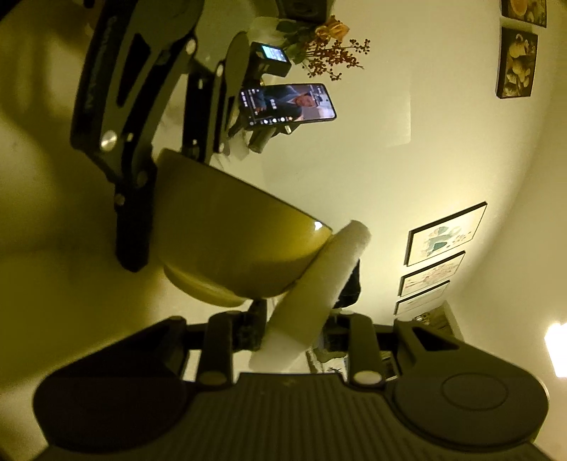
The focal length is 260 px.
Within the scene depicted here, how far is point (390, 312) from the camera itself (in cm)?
352.2

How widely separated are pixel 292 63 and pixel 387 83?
411mm

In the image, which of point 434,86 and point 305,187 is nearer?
point 434,86

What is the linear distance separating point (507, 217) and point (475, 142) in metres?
1.417

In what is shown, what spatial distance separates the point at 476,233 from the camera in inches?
81.64

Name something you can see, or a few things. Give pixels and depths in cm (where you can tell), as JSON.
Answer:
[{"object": "stand", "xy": [260, 139], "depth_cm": 63.3}, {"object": "sponge", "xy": [312, 291]}]

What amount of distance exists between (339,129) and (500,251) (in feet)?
8.467

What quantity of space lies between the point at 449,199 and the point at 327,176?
95.7 centimetres

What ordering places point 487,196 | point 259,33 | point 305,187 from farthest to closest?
point 487,196 → point 305,187 → point 259,33

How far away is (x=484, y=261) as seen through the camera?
8.810 feet

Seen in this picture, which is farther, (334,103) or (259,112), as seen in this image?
(334,103)

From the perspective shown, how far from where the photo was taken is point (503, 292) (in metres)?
2.480

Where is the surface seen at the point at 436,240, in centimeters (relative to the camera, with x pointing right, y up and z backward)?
(124.1, -0.1, -201.0)

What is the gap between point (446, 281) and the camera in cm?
299.8

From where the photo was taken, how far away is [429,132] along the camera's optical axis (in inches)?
42.74

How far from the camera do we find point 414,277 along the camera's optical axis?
101.83 inches

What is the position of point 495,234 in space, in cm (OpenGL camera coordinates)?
(217.6, 6.2, -220.6)

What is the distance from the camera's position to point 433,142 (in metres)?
1.146
